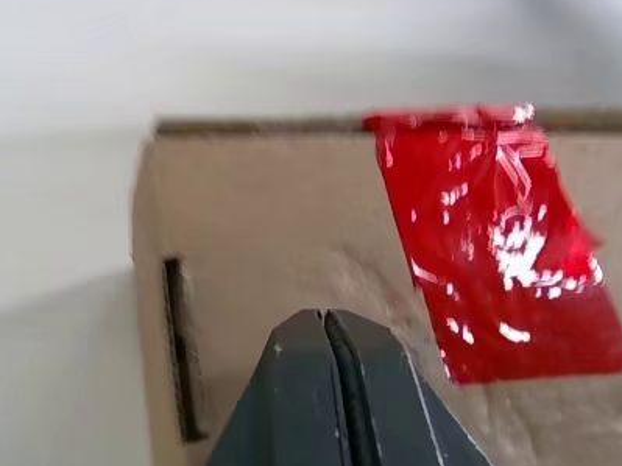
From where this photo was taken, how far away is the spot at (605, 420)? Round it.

The distance between the lens and the spot at (605, 420) is 4 inches.

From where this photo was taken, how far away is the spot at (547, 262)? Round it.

The distance between the lens and the spot at (547, 262) is 5 inches.

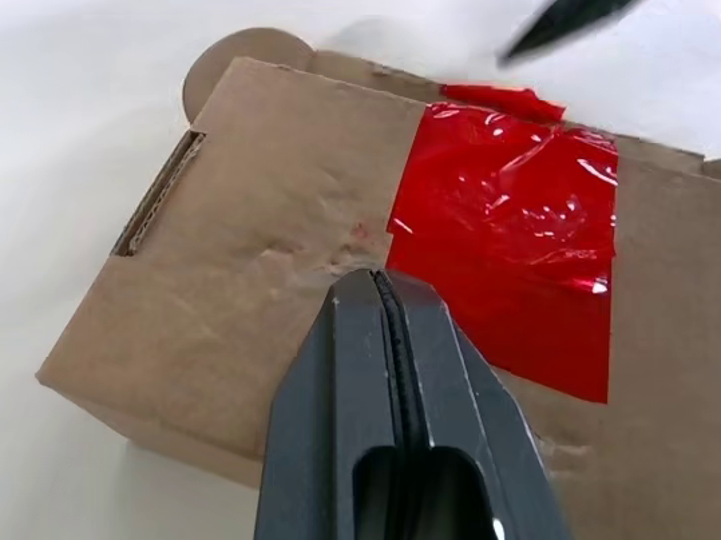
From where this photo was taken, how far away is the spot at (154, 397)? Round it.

The distance between the lens and the spot at (154, 397) is 4 inches.

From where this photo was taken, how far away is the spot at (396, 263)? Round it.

The distance between the lens and the spot at (396, 263) is 4 inches.

